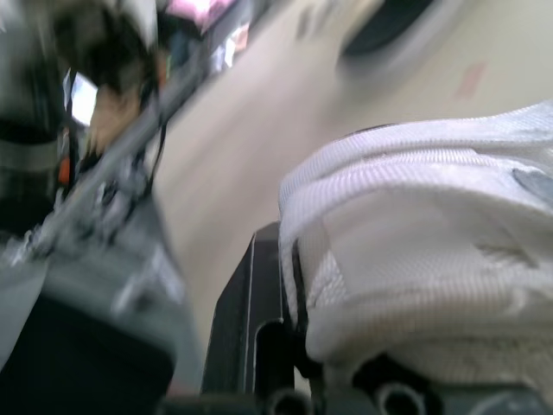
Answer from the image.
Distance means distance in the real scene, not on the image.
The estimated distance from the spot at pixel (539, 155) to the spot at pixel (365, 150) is 4.1 cm.
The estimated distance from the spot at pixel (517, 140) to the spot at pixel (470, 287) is 4.0 cm.
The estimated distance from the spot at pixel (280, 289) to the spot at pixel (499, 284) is 4.1 cm.
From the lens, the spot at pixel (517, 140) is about 7.7 cm away.
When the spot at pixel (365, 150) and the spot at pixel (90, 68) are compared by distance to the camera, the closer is the spot at pixel (365, 150).
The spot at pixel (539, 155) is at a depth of 7.5 cm.
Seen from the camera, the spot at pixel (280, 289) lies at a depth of 6.2 cm.
